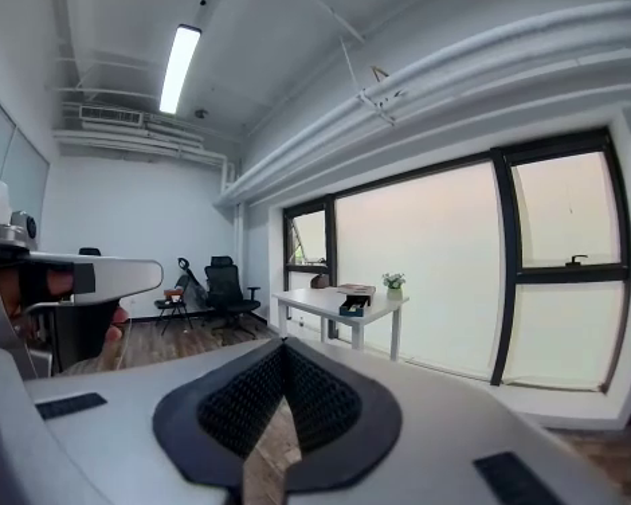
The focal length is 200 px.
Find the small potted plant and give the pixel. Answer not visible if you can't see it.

x=395, y=286

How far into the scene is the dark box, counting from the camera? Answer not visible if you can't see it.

127cm

